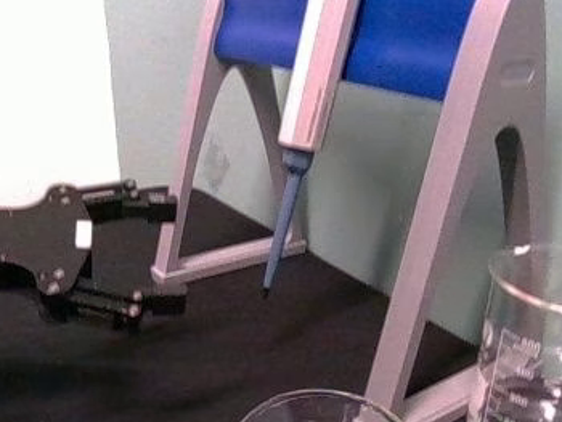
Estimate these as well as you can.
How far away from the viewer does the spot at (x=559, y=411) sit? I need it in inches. It's 13.0 in away.
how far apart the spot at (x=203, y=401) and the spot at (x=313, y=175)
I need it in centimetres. Approximately 29.3 cm.
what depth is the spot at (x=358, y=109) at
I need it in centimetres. 57.4 cm from the camera.
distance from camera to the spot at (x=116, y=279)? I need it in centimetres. Its depth is about 59.4 cm.
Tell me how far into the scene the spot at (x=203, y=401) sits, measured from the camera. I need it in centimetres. About 41.7 cm from the camera.
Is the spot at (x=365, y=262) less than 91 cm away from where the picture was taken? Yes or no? yes
